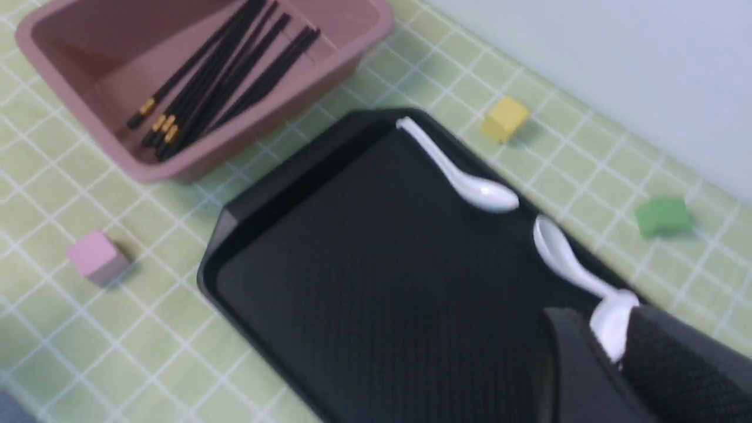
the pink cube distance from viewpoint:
47.6 centimetres
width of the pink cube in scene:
5.1 centimetres
